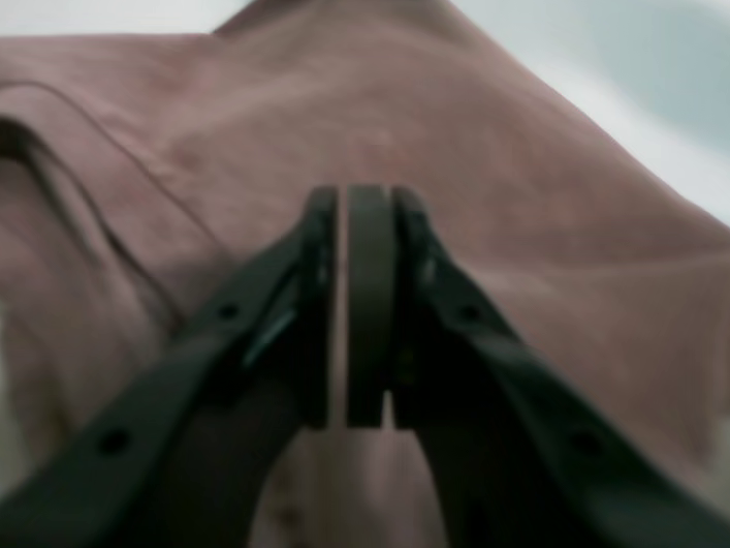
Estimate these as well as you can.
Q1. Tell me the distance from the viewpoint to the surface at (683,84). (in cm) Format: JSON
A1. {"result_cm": 22.0}

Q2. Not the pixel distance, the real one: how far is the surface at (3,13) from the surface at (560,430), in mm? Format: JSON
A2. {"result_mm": 300}

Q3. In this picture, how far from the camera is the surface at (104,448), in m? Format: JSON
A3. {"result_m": 0.063}

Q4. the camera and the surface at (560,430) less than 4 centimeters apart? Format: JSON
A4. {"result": false}

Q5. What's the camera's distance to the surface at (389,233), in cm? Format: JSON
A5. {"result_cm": 10.1}

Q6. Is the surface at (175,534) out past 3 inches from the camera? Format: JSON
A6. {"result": false}

